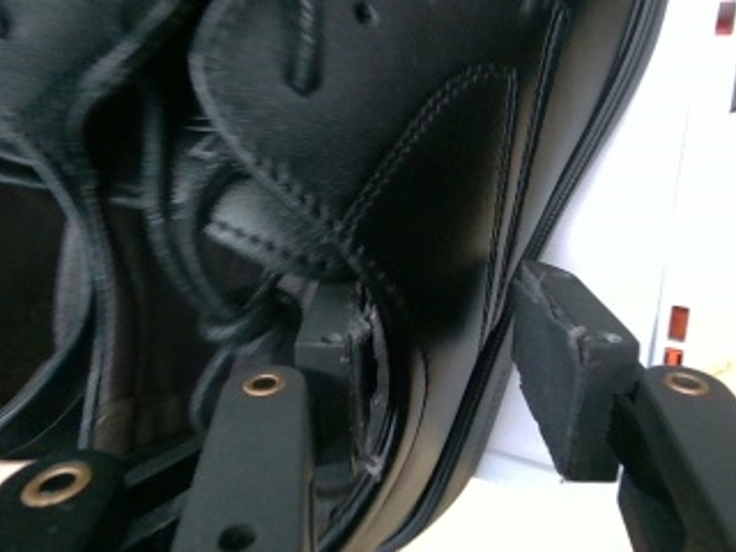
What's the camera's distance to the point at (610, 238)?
0.15 metres
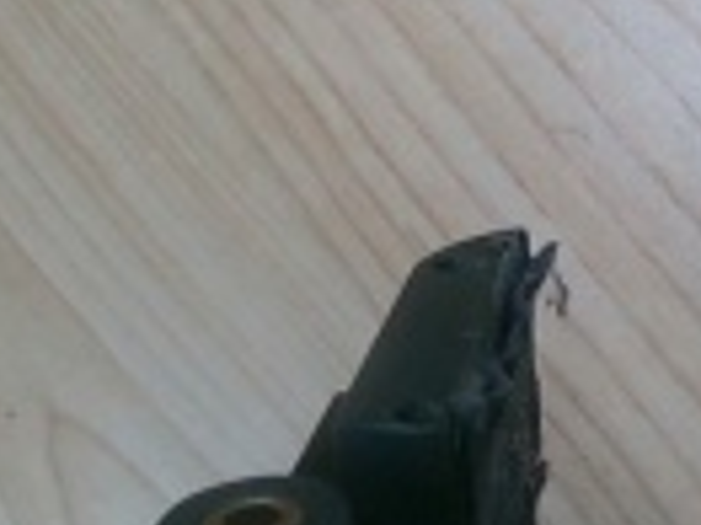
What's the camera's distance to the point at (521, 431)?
0.09 metres
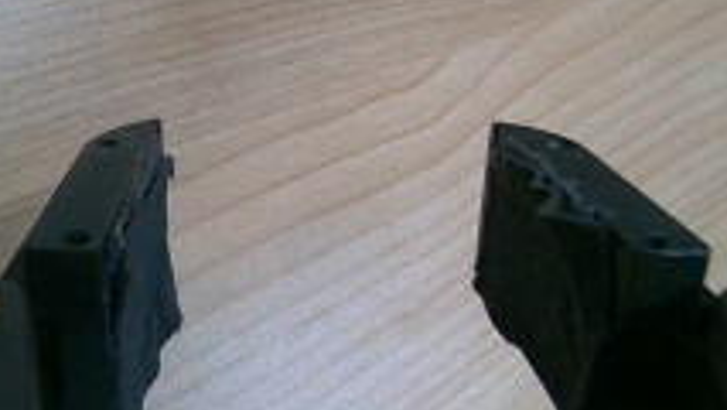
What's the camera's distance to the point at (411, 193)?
0.17 metres
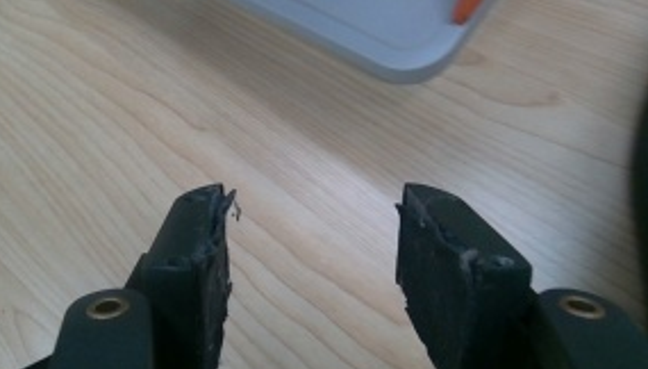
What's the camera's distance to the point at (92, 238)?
0.23 metres
